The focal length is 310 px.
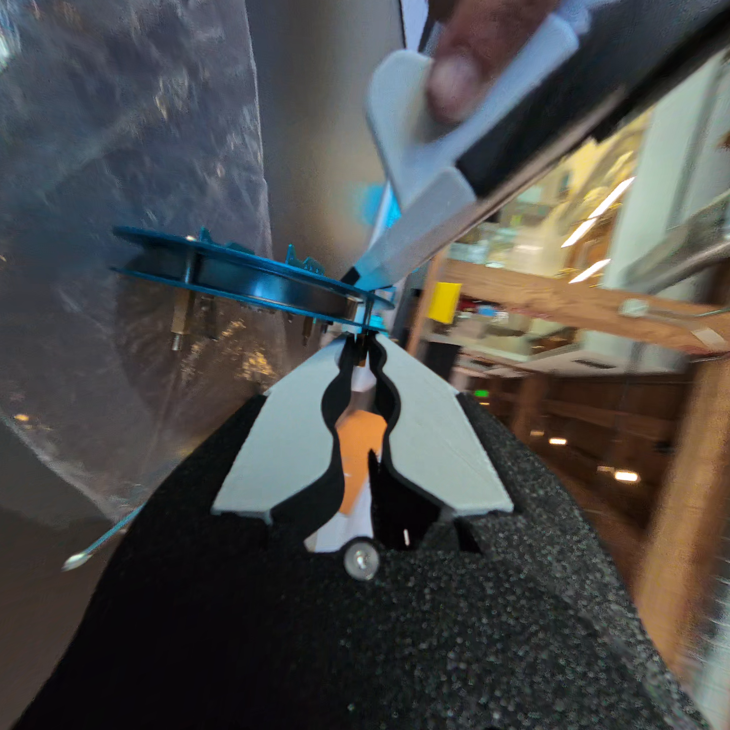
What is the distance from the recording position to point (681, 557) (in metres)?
2.164

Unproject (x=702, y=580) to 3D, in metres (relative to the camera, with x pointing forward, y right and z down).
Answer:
(2.126, 2.339, 1.495)

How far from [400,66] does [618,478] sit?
539.1 cm

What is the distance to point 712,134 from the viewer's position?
3.528m

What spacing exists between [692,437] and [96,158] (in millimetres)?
3456

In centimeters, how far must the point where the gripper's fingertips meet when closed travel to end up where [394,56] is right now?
10.0

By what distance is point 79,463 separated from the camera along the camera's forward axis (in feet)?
0.473

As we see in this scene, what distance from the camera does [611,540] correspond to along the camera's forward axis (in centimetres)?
343.1

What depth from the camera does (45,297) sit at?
0.383ft

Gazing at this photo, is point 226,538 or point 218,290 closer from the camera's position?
point 226,538

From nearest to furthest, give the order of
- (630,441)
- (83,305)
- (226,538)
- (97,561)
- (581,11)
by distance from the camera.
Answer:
(226,538), (581,11), (83,305), (97,561), (630,441)

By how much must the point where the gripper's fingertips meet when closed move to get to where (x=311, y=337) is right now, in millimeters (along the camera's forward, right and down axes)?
(193, -59, -16)

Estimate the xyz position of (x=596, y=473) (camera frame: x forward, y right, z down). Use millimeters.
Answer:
(4567, 3455, 1624)

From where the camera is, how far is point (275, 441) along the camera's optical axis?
78 millimetres

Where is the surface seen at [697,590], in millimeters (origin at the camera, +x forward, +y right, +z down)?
(2128, 2313, 1566)

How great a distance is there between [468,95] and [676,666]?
142.51 inches

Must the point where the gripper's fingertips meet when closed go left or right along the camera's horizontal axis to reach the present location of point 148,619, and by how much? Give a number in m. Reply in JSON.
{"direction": "left", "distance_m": 0.031}

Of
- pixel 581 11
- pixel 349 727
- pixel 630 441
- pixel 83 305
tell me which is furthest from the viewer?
pixel 630 441

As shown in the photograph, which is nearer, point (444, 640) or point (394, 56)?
point (444, 640)

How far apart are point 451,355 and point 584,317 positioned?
108.3cm

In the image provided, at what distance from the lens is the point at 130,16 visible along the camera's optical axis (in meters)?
0.117

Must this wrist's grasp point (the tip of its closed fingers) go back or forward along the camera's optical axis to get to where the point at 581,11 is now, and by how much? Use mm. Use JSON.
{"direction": "back", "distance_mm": 71}

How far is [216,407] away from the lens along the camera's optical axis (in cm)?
22.6

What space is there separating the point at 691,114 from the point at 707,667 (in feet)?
17.621

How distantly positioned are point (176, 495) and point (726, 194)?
352.0 centimetres

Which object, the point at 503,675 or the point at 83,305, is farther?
the point at 83,305

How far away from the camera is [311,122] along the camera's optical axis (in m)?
0.240
